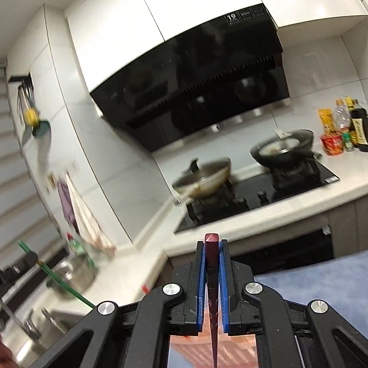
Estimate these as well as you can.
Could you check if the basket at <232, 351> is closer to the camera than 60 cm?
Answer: yes
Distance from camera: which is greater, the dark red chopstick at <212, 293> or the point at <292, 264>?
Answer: the point at <292, 264>
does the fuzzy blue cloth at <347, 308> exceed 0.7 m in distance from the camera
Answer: no
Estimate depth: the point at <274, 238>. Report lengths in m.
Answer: 0.722 m
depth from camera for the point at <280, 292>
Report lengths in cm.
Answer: 42.1 cm
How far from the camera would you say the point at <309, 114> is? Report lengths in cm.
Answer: 103.1 cm
